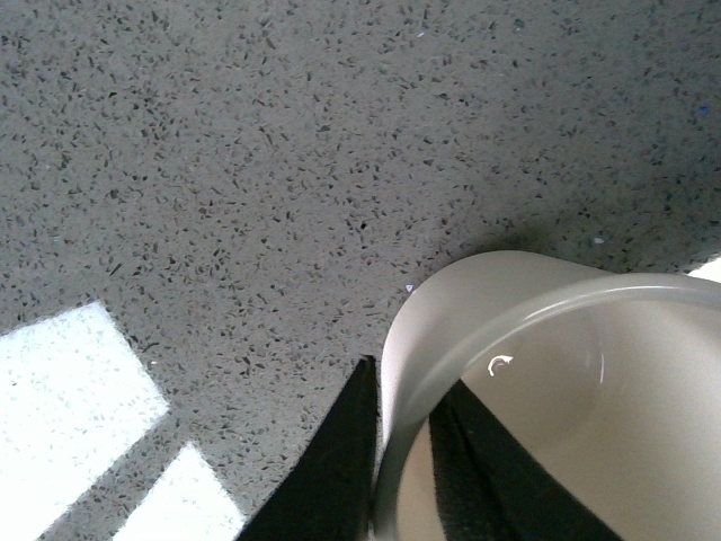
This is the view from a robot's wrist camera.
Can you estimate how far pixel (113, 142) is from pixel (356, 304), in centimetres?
10.4 centimetres
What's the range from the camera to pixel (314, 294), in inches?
6.5 inches
